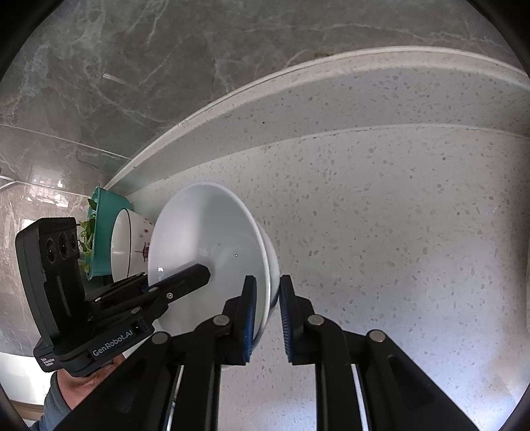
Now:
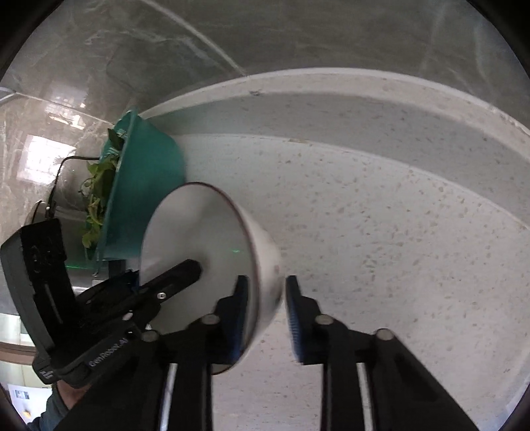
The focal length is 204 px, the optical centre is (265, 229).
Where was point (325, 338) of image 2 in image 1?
on the gripper
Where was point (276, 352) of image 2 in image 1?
hidden
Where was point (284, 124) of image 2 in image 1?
[160, 182]
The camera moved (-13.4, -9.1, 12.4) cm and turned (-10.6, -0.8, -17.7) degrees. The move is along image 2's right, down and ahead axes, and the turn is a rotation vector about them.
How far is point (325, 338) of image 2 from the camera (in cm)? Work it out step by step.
In image 1: it moves with the camera, so can't triangulate
Estimated depth ~ 6.7 cm
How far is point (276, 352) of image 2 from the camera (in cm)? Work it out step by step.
In image 1: hidden, so can't triangulate
Estimated depth ~ 11.9 cm
